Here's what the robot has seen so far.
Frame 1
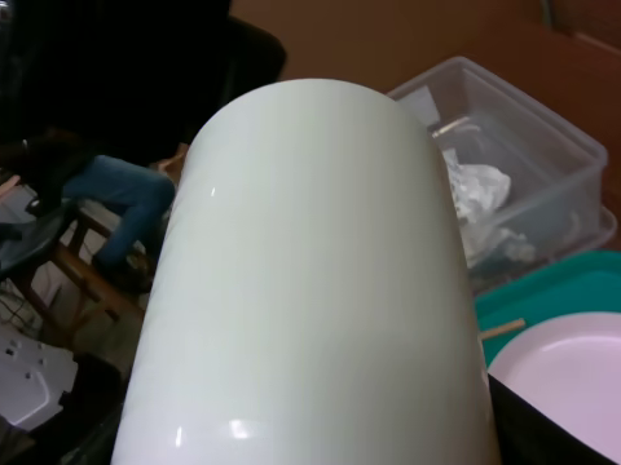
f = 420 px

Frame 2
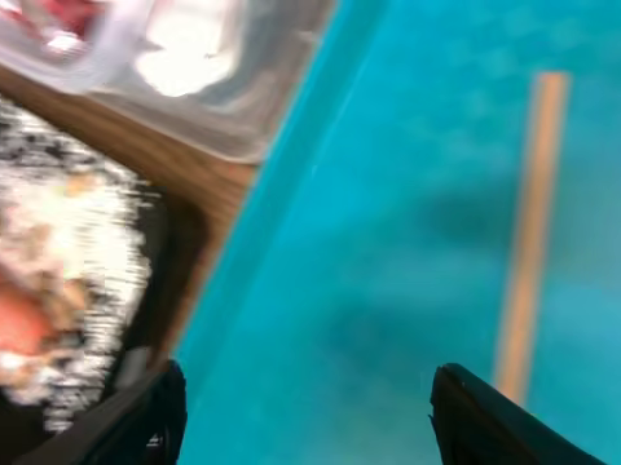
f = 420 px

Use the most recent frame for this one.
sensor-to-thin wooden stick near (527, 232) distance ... 6.3 in
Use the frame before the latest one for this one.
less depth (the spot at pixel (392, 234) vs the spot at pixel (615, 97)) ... the spot at pixel (392, 234)
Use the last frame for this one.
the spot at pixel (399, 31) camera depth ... 7.3 in
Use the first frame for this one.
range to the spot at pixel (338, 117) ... 3.2 in
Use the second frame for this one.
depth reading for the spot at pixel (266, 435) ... 7.8 in
